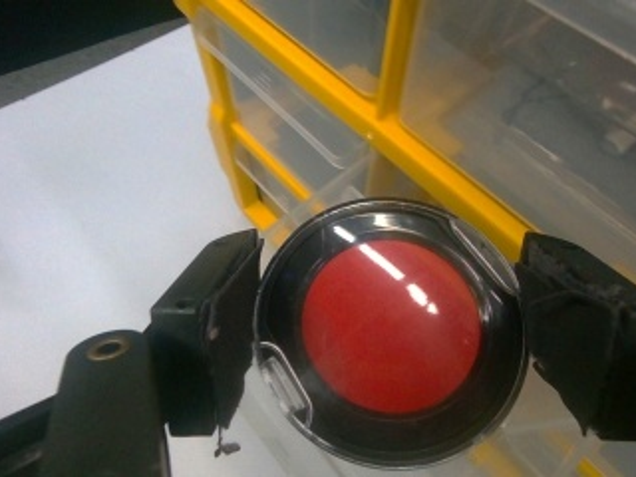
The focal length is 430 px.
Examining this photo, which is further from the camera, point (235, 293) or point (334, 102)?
point (334, 102)

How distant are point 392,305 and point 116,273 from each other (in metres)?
0.339

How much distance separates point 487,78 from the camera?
0.122m

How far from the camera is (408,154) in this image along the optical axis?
158 mm

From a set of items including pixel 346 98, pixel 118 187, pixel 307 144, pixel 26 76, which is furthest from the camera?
pixel 26 76

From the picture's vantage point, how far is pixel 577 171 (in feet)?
0.384

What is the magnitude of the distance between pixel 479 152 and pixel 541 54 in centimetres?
3.7

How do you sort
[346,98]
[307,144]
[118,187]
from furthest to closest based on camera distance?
[118,187], [307,144], [346,98]

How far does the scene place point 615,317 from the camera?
0.209 feet

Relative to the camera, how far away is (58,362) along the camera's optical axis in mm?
332

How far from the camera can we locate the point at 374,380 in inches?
3.00

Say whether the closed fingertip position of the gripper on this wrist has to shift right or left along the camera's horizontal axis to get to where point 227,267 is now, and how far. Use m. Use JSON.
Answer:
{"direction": "left", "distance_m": 0.033}

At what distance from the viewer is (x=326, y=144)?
0.617ft

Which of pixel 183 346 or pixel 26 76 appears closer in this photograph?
pixel 183 346

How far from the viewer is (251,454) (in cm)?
29.8

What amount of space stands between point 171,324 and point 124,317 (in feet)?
1.025

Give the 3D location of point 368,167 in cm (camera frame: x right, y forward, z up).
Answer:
(2.1, 17.4, 2.9)

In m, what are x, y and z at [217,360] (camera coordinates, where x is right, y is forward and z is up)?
(-0.016, 0.072, -0.020)

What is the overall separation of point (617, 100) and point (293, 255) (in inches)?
3.38

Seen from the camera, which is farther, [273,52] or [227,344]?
[273,52]

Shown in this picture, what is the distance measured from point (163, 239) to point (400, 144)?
0.915 feet

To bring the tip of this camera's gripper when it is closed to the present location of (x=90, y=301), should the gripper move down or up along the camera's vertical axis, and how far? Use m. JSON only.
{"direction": "down", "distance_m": 0.042}

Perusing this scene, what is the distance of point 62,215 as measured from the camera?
15.55 inches

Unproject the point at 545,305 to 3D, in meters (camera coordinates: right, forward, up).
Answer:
(0.043, 0.080, -0.013)

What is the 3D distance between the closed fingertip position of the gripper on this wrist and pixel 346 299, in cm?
3.1

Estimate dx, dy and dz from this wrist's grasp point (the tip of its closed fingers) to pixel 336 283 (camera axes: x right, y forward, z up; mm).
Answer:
(-12, -27, 0)

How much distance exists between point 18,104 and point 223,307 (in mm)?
509
